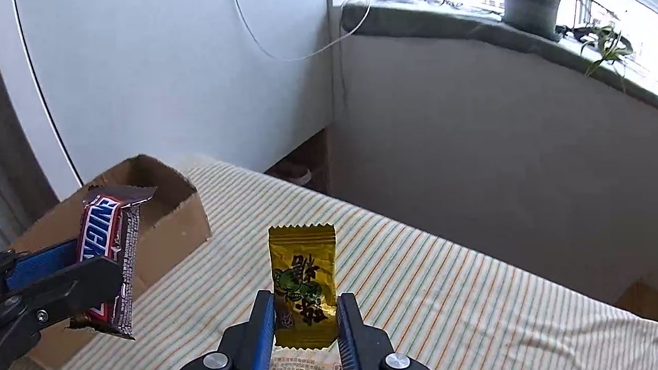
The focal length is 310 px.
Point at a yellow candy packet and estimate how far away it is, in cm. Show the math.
Location: (301, 252)
Edge pixels: (301, 226), (304, 347)
Apparent span = sqrt((304 - 301)^2 + (347 - 226)^2) = 121 px
Physical span ≈ 4.7 cm
Distance from the camera = focal length * physical span / apparent span = 310 * 4.7 / 121 = 12.0 cm
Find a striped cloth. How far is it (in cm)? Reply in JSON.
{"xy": [482, 323], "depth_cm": 23.5}
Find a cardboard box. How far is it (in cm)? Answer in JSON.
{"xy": [173, 227], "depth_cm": 29.7}
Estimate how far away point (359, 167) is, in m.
0.851
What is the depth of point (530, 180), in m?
0.540
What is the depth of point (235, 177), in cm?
42.1
